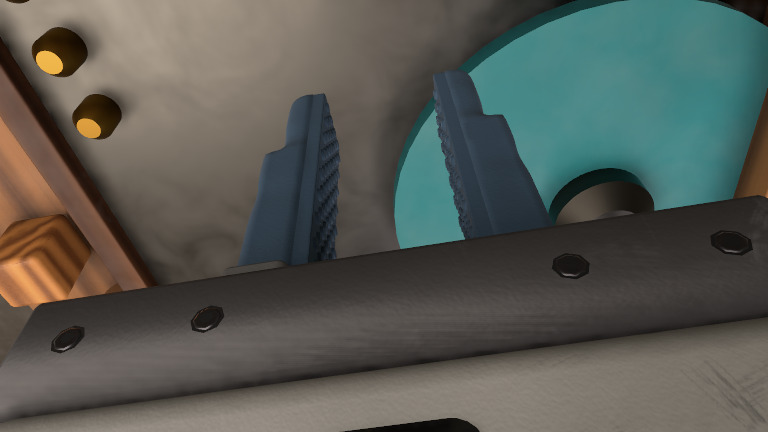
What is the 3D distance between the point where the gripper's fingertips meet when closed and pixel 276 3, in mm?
237

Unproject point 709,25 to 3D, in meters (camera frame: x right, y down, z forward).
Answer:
(0.217, -0.127, 0.356)

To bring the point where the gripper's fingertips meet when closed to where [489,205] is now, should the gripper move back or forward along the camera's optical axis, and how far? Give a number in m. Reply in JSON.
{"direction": "back", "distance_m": 0.058}

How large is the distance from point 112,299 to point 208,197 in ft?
1.284

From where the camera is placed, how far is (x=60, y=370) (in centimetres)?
7.2

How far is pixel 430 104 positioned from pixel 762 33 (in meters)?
0.229

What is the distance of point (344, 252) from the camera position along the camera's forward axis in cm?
50.4

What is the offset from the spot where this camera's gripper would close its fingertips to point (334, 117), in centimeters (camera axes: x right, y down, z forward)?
(-3.8, -4.5, 25.2)

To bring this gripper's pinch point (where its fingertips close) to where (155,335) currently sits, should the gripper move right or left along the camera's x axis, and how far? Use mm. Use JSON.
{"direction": "left", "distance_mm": 32}

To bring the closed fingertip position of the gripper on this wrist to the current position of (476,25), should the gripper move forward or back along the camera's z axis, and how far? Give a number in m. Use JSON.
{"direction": "forward", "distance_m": 0.212}

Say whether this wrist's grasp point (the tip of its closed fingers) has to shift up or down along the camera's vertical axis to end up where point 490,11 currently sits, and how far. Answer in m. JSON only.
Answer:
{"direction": "up", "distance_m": 0.110}

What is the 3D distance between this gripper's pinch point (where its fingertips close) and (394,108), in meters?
0.255

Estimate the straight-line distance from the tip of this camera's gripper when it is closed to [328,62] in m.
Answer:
0.241

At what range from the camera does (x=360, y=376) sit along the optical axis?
0.209ft

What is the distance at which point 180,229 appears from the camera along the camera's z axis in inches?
18.78

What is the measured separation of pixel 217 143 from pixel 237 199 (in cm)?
5.6

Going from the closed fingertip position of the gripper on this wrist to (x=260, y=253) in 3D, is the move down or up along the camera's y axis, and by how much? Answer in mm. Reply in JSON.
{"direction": "down", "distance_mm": 38}

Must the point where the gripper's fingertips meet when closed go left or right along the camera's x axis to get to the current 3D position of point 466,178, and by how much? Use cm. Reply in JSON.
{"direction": "right", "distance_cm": 1.7}

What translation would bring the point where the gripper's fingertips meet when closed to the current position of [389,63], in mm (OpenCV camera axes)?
(4, -80, 227)

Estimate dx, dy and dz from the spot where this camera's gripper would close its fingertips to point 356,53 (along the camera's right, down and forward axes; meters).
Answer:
(-0.020, -0.085, 0.221)
